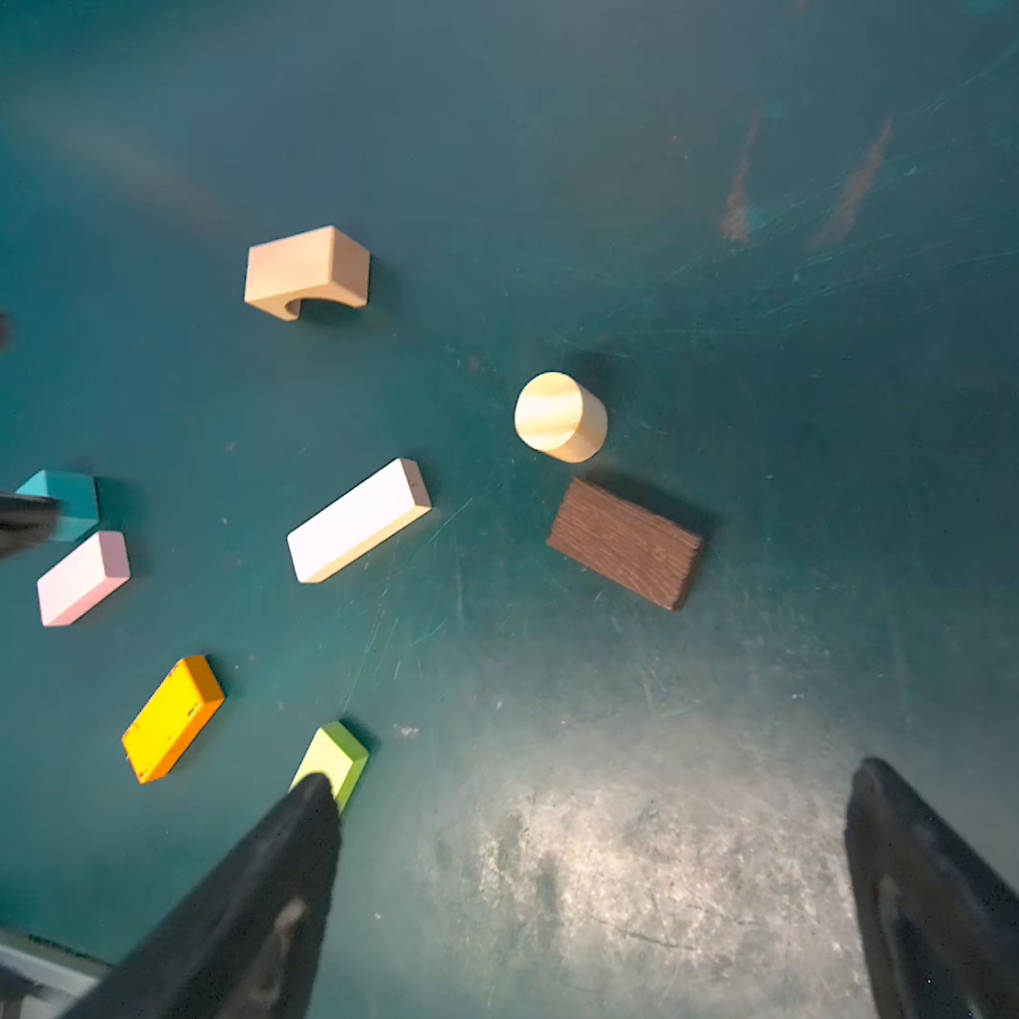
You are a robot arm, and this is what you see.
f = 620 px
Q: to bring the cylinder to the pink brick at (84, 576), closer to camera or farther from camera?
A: farther
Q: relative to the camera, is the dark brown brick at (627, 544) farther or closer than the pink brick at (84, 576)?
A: closer
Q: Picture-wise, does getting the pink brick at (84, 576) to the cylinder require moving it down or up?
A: up
